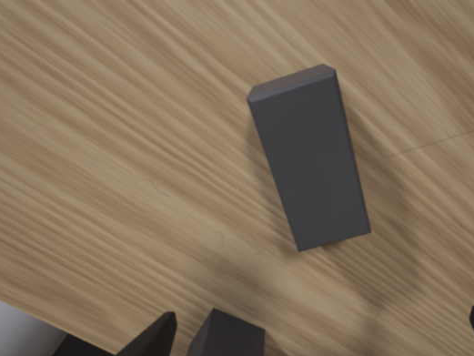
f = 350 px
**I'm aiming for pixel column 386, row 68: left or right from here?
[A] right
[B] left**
[A] right

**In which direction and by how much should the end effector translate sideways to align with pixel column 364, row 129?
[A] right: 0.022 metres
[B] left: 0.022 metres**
[A] right: 0.022 metres

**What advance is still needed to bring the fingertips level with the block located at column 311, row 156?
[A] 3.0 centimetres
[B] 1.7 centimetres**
[A] 3.0 centimetres

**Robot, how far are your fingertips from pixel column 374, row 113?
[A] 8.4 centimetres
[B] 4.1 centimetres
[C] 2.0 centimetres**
[A] 8.4 centimetres

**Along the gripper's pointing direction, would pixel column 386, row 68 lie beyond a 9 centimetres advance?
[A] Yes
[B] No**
[B] No

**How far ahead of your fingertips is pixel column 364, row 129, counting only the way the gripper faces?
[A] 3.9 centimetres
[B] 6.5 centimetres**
[B] 6.5 centimetres

